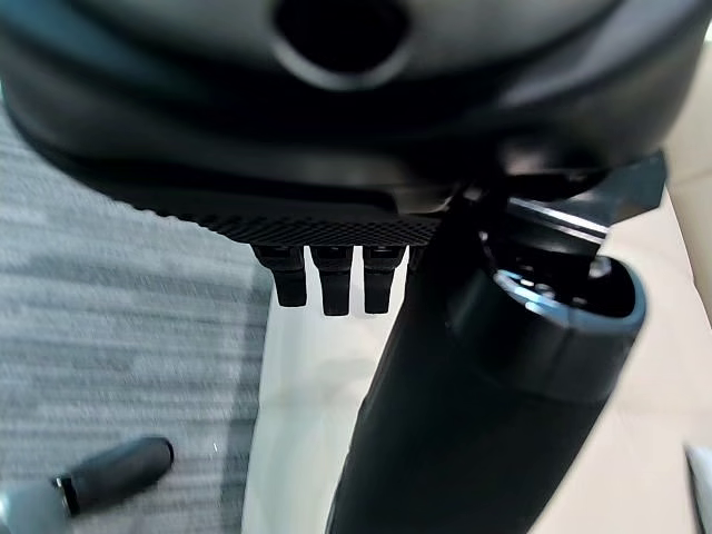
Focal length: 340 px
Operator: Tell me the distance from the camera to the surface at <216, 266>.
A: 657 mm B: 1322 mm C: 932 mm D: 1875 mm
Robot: A
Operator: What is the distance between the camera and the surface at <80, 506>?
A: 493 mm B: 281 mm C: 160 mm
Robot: A
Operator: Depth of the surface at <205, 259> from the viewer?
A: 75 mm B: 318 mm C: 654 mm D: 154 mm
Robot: C
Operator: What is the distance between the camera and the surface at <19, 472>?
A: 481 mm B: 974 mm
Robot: A
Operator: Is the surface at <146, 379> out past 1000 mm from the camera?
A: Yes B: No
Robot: B
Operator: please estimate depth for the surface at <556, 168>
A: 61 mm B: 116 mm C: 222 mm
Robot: A
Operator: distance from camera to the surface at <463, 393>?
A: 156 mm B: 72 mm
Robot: B
